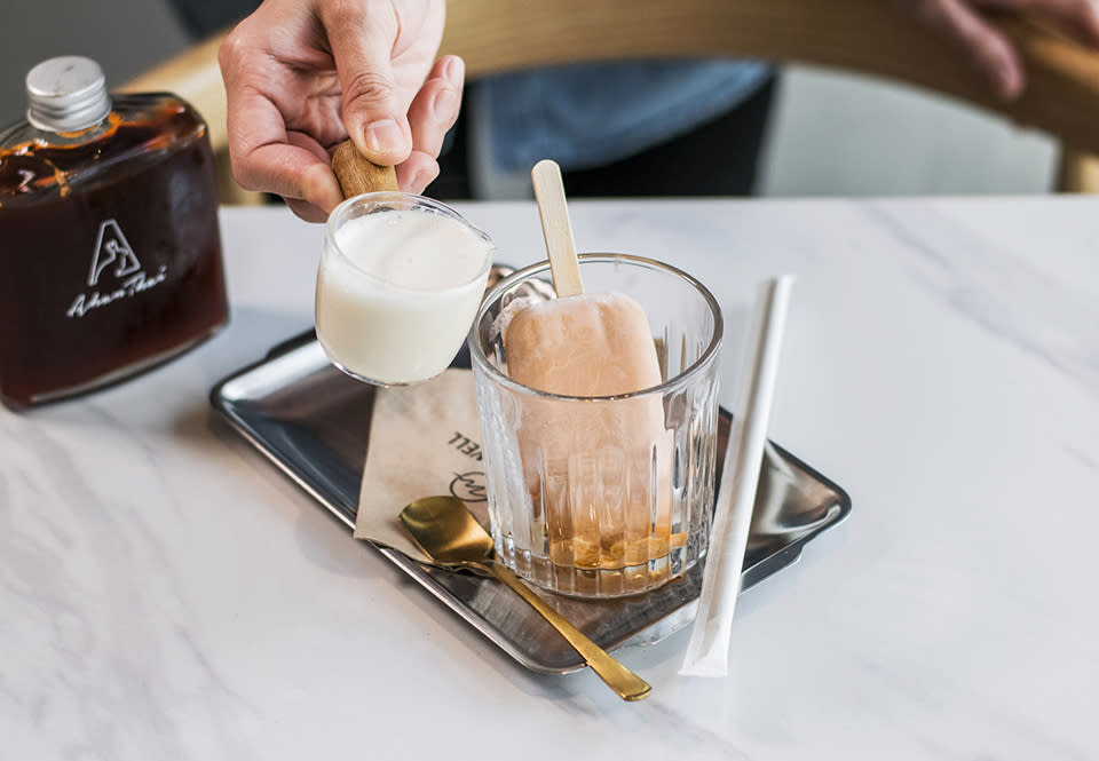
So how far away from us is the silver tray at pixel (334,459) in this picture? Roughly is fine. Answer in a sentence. I'd say 0.68 metres.
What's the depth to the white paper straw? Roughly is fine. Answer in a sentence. The white paper straw sits about 0.64 metres away.
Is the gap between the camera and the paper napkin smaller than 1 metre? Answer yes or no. Yes.
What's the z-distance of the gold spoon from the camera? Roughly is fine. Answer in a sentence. The camera is 0.62 metres from the gold spoon.
